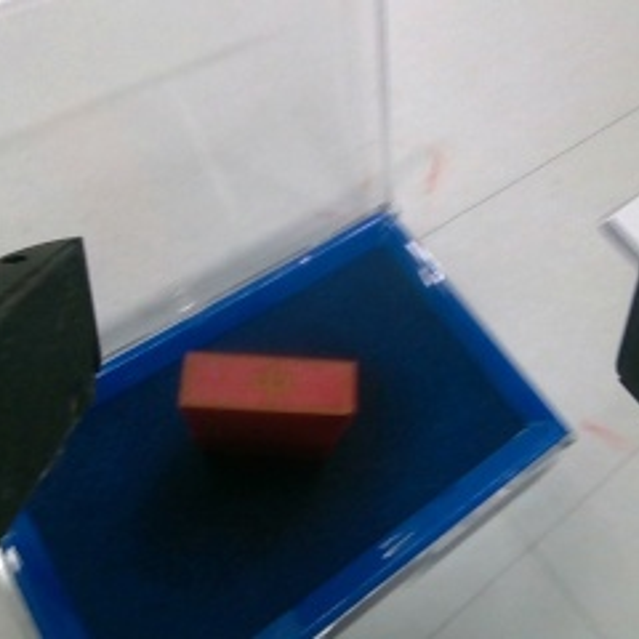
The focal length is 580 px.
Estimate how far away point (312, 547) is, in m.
0.14
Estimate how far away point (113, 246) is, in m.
0.18
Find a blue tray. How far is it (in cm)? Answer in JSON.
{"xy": [448, 512], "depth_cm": 14.1}
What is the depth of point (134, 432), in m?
0.14
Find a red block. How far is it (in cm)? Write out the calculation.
Position in the image: (270, 400)
Edges: (179, 399), (354, 409)
Span in the image = √((354 - 179)² + (409 - 399)²) = 175 px
True span ≈ 3.4 cm
Distance from the camera = focal length × true span / span in the image = 580 × 3.4 / 175 = 11.3 cm
